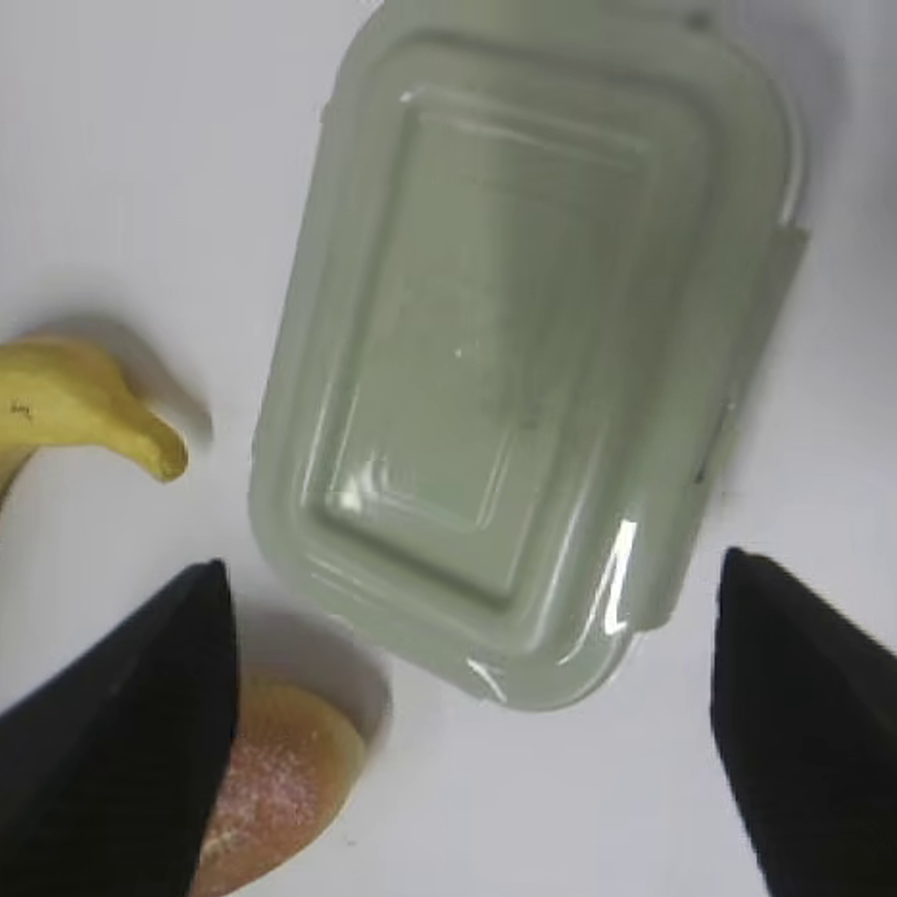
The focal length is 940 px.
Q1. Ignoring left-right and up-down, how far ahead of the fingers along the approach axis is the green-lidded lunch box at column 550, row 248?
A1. 3.1 in.

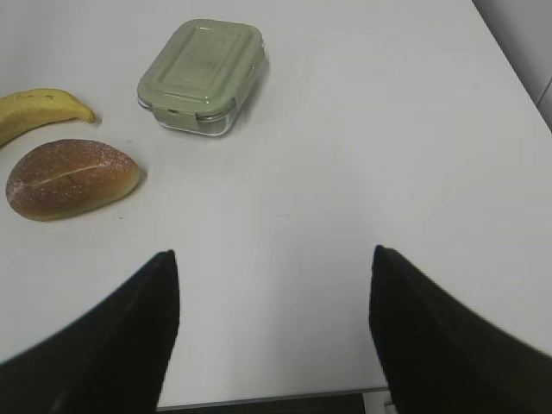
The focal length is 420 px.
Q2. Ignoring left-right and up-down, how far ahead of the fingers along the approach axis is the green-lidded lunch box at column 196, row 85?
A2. 12.7 in.

